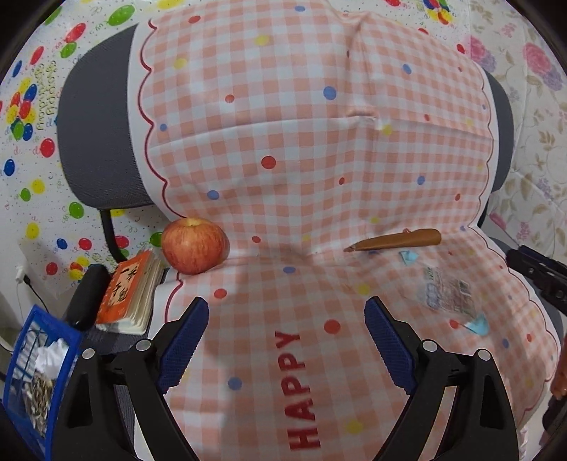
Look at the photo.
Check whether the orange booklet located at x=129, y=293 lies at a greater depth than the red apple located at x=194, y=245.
no
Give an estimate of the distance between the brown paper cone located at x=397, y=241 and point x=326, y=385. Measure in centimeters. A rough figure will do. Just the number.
22
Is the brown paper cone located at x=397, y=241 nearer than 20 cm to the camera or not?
no
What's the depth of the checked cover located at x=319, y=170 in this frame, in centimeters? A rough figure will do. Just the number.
23
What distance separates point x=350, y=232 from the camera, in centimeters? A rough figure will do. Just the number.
32
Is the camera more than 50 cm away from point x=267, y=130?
no
